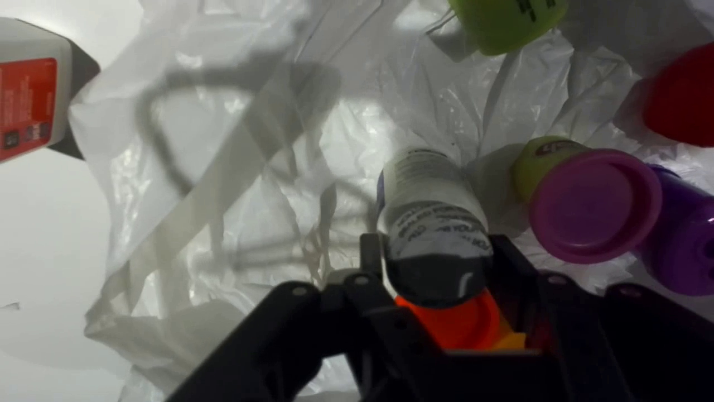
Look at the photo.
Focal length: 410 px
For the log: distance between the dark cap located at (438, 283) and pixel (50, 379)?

32.0 centimeters

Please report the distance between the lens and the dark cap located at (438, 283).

14.7 centimeters

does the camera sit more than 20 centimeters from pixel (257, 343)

no

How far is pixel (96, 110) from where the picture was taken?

14.0 centimeters

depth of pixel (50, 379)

30.6 centimeters

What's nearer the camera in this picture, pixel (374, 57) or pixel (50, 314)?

pixel (374, 57)

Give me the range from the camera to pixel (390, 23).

18.9 centimeters

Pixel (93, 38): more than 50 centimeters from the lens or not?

no

